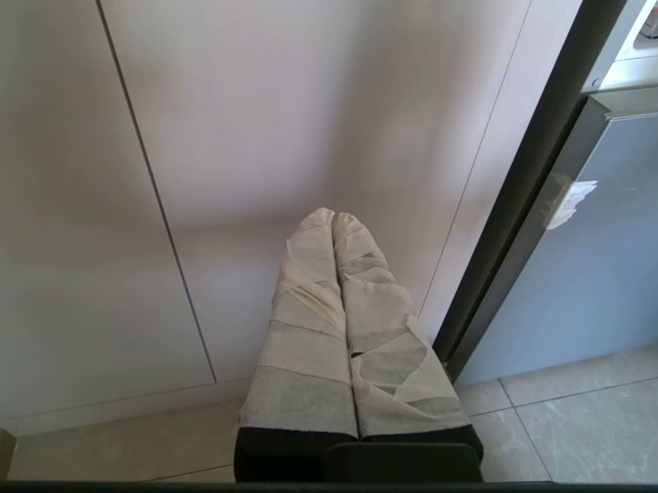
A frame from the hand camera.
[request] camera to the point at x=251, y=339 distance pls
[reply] 0.904 meters
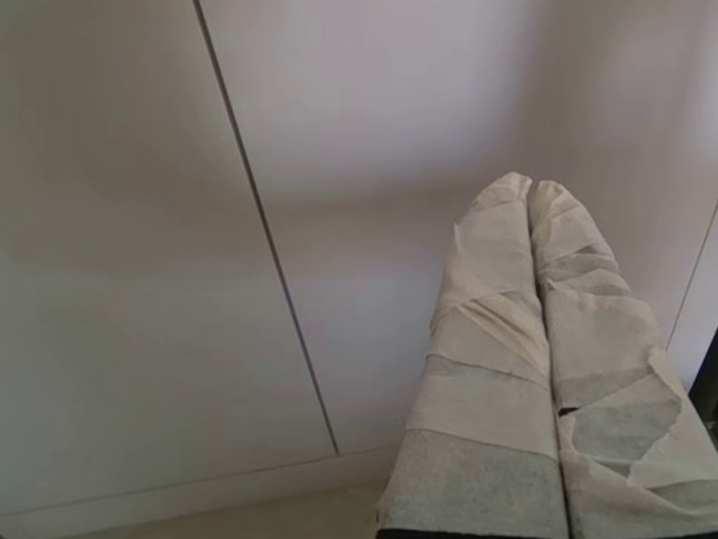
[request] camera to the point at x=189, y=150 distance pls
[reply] 0.595 meters
